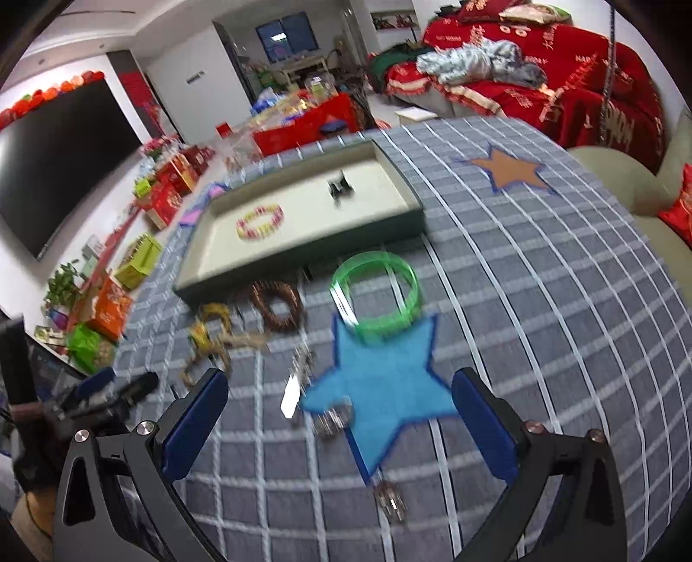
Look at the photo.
Of the orange star at [506, 171] and the blue paper star at [385, 381], which has the smaller depth? the blue paper star
For point [413, 292] and point [204, 209], which is farther from the camera? point [204, 209]
Between point [242, 440] and point [273, 291], what's closest to the camera? point [242, 440]
Camera distance of point [532, 354]? Report lengths in centimeters. approximately 16 centimetres
Depth reading at point [404, 270]? Report lengths in centimeters. approximately 23 centimetres
Could you estimate how far point [410, 134] is from the camera? Report lengths in centimeters. approximately 42 centimetres
The orange star at [506, 171] to the blue paper star at [385, 381], how far? Report lengths in centimeters. approximately 33 centimetres
